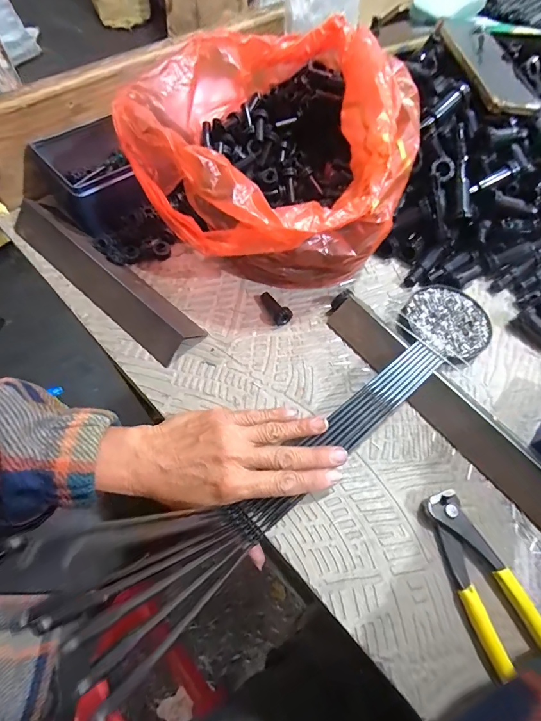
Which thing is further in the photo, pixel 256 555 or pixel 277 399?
pixel 277 399

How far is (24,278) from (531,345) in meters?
1.579

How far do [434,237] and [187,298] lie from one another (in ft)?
0.904

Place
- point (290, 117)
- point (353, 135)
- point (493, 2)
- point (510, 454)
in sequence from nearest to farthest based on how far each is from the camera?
point (510, 454) < point (353, 135) < point (290, 117) < point (493, 2)

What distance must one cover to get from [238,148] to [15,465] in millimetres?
386

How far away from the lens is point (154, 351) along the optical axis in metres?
0.338

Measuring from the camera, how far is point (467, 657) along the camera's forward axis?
9.68 inches

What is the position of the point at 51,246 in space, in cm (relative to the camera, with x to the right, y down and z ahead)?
(-22.4, -11.7, 38.0)

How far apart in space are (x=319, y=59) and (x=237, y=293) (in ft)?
1.044

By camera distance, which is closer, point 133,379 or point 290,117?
point 133,379

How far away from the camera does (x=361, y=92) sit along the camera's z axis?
0.339 metres

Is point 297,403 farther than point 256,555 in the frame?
Yes

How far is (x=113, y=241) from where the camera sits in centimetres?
37.7

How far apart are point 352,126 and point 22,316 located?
1429mm

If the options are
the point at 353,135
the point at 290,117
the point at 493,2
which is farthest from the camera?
the point at 493,2

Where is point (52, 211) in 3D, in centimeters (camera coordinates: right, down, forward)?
(-23.9, -16.4, 40.8)

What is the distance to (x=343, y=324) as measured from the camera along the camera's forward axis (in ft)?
1.175

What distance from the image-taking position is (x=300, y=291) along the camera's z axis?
15.30 inches

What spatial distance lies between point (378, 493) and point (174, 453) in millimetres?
164

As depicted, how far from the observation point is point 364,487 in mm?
297

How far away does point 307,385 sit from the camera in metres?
0.337

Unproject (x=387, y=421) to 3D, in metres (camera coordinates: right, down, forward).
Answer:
(0.103, 0.054, 0.326)

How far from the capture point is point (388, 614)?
0.258m
